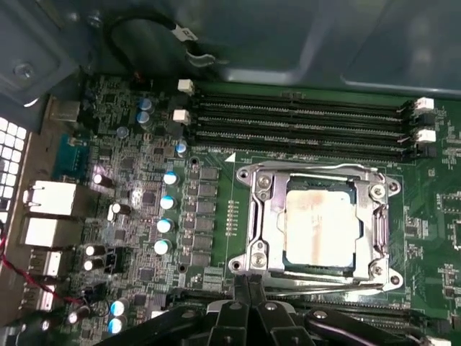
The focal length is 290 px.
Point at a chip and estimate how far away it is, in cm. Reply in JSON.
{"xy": [209, 173], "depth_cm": 17.6}
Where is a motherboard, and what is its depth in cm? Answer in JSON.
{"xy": [327, 191], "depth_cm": 17.0}
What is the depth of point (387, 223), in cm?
16.9
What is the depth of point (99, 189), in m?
0.181
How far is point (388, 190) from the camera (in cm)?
17.8
